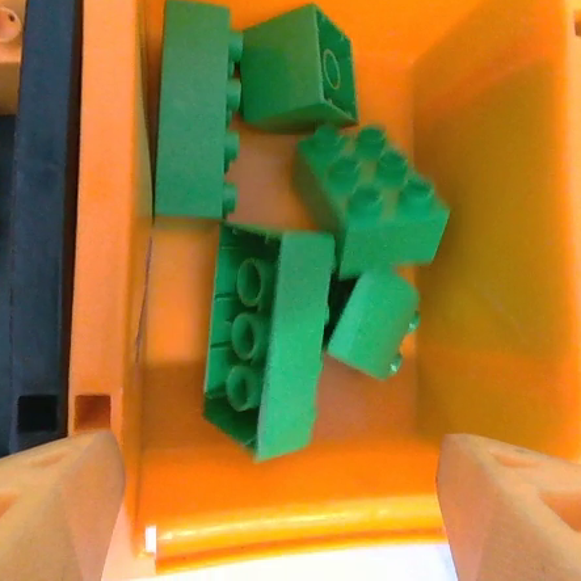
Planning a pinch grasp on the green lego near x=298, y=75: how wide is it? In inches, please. 1.5 in
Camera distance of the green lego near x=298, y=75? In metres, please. 0.157 m
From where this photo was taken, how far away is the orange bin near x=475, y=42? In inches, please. 6.2 in
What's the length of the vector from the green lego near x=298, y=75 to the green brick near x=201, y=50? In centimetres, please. 3.0 cm
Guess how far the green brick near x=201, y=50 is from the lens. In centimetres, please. 14.7 cm
